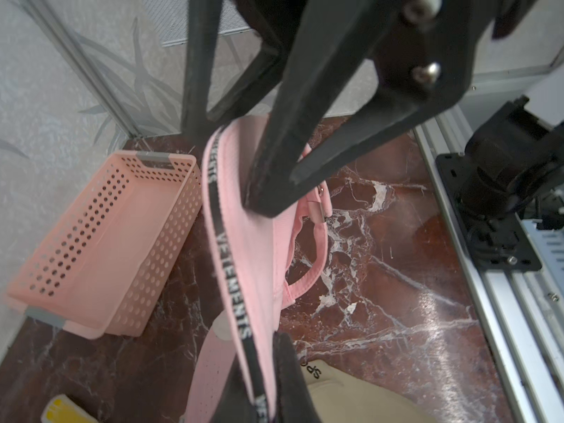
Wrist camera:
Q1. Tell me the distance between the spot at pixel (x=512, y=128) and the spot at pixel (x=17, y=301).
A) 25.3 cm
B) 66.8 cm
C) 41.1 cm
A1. B

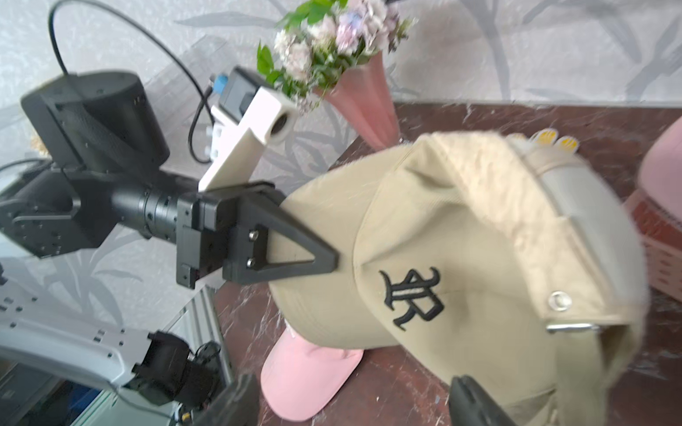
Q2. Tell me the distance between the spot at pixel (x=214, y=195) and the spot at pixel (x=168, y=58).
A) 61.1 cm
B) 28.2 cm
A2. A

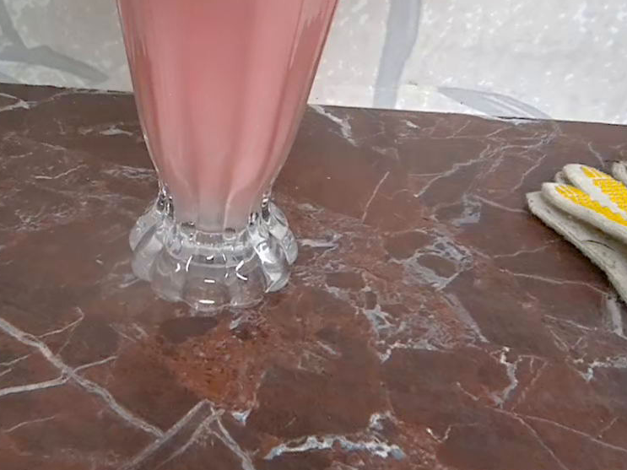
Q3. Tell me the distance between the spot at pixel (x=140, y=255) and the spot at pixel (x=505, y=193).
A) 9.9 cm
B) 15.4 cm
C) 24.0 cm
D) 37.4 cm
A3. C

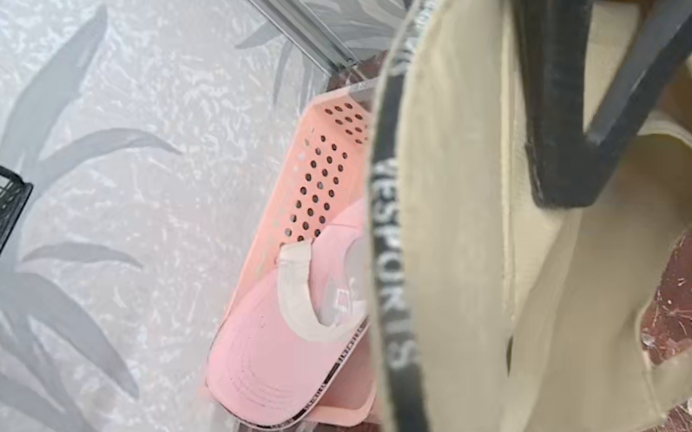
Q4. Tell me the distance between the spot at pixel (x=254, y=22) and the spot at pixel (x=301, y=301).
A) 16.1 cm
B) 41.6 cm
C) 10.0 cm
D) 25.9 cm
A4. B

